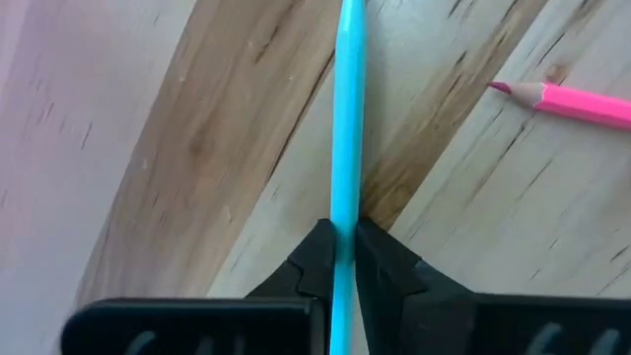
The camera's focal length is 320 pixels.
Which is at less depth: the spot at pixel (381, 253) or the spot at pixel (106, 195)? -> The spot at pixel (381, 253) is the nearer one.
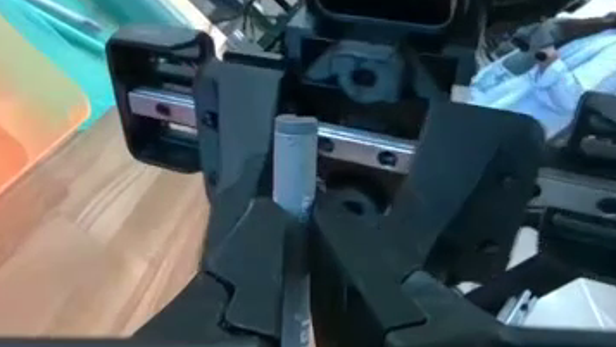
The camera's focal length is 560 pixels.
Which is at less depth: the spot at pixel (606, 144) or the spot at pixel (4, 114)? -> The spot at pixel (606, 144) is the nearer one.
